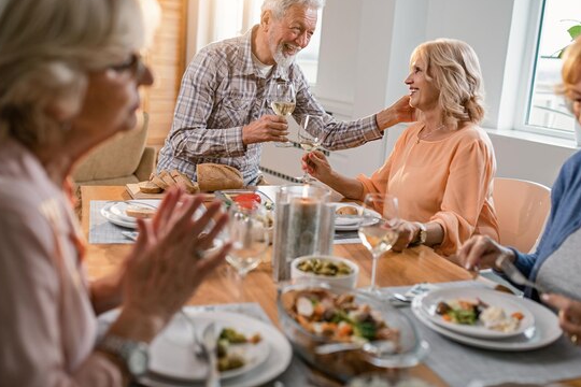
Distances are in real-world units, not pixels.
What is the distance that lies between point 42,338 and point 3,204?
0.17 metres

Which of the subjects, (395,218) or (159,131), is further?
(159,131)

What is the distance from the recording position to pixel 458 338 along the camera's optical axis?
3.77 ft

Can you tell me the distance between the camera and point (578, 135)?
2.86 meters

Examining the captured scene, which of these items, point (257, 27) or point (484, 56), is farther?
point (484, 56)

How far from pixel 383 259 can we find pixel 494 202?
0.86 meters

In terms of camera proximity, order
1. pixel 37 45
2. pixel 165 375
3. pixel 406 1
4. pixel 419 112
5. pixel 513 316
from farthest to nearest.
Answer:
pixel 406 1
pixel 419 112
pixel 513 316
pixel 165 375
pixel 37 45

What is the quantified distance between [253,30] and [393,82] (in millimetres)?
1382

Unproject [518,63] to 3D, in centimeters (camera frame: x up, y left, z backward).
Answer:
(74, -130, -345)

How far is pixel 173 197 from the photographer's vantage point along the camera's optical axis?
1140mm

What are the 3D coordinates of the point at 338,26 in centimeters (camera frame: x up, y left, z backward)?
(121, -35, -437)

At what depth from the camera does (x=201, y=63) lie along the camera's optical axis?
261 cm

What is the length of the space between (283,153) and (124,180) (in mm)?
1322

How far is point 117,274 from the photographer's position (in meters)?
1.12

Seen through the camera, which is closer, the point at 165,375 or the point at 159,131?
the point at 165,375

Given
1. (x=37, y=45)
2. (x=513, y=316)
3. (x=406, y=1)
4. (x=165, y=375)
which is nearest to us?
(x=37, y=45)

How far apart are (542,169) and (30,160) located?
2677 millimetres

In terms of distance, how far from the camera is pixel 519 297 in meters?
1.37

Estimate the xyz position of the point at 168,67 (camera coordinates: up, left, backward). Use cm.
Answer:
(134, 129, -645)

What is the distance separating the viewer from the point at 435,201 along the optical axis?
7.19 ft

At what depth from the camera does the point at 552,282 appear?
1.49m

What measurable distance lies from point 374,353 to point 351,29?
3.58 meters

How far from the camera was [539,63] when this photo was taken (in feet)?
11.2
